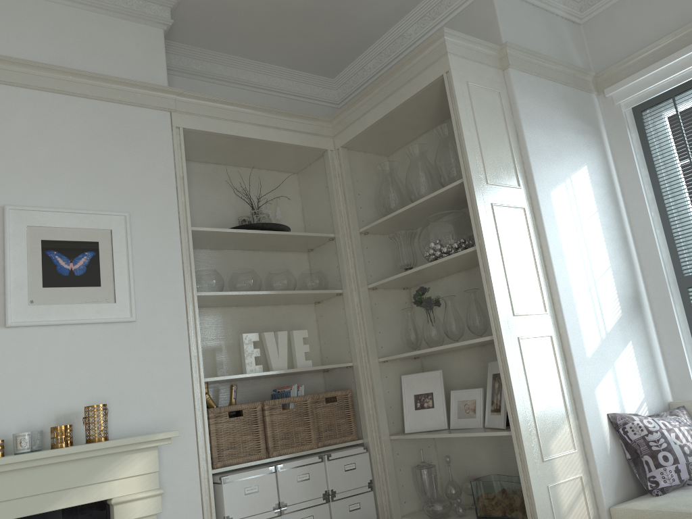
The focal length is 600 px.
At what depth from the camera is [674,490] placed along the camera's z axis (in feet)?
8.46

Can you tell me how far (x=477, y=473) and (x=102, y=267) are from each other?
6.91ft

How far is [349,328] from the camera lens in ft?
10.9

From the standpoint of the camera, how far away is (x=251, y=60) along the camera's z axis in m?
3.76

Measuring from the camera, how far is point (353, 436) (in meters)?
3.21

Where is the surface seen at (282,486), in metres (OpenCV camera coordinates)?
(-0.30, 1.06, 2.79)

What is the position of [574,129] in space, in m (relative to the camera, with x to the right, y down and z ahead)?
(1.23, -0.70, 3.22)

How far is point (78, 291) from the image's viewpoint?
249cm

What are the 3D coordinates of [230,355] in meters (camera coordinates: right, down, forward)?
(-0.63, 0.52, 3.24)

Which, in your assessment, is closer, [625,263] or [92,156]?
[92,156]

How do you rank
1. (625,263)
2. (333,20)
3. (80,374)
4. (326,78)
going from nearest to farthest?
(80,374) → (625,263) → (333,20) → (326,78)

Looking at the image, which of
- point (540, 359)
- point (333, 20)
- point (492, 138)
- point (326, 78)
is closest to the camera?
point (540, 359)

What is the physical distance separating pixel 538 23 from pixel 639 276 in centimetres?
148

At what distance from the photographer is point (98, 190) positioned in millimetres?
2669

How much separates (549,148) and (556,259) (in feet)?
1.99

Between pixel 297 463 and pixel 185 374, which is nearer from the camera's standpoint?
pixel 185 374

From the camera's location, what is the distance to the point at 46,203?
8.30ft

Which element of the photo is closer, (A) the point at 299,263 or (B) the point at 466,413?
(B) the point at 466,413

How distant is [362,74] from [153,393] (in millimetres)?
2443

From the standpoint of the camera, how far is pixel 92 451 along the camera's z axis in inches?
86.7

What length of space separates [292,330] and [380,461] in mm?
883

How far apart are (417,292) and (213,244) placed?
1.13 meters

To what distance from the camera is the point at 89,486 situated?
2.20 m
